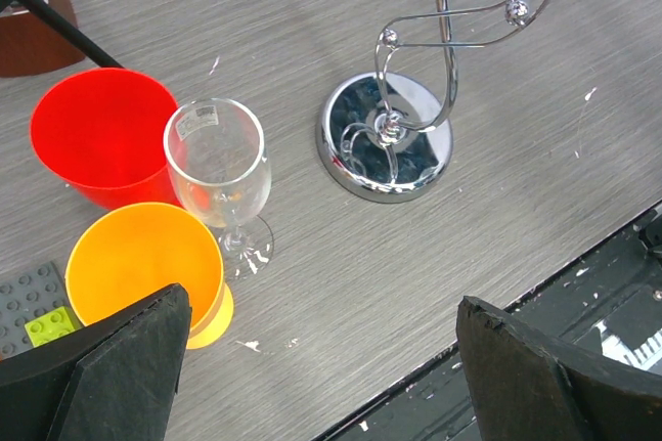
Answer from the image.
Which side border of the image, right or left, has more space between it and the orange cup at (147, 248)?
right
When the gripper slides sideways to push the orange cup at (147, 248), which side of the gripper leads, right or left, from the camera's view?
left
